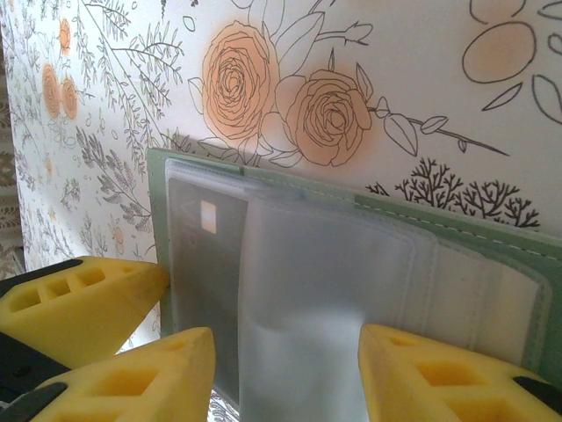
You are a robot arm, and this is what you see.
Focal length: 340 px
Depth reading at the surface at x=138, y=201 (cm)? 18.6 cm
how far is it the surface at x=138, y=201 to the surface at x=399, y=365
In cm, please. 16.0 cm
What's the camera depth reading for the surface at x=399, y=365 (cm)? 6.8 cm
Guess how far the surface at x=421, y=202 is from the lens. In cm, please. 8.2 cm
